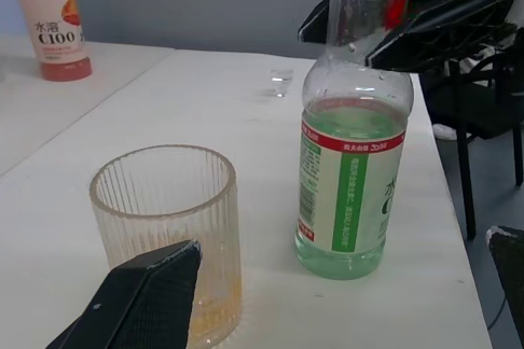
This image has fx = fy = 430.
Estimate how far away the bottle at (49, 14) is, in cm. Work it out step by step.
Physical size ≈ 6.1 cm
Edges: (27, 20), (77, 7)
Size in pixels = √((77 − 27)² + (20 − 7)²) = 52 px
Depth = focal length × physical size ÷ size in pixels = 430 × 6.1 ÷ 52 = 50.4 cm
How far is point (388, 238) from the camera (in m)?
0.32
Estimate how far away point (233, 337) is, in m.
0.24
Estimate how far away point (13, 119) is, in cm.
45.8
